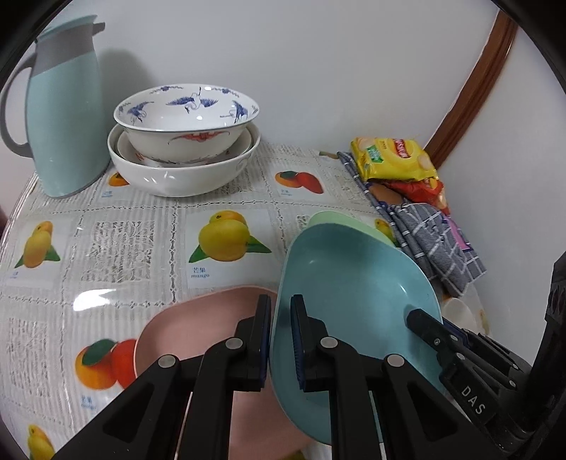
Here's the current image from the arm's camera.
Looking at this photo, is point (190, 303) farther from the camera than point (184, 401)?
yes
Locate a folded grey checked cloth and estimate the distance from the camera (metres). Write 'absent' for anything that's not in the picture.
(432, 244), 0.278 metres
How far is point (128, 105) from me, looking through this camera in metres?
0.181 metres
Can you see the pink plate?
yes
In this image, is the fruit-print tablecloth @ (124, 248) over 0.08 metres away from the camera? Write 'absent' for anything that's not in the picture.
yes
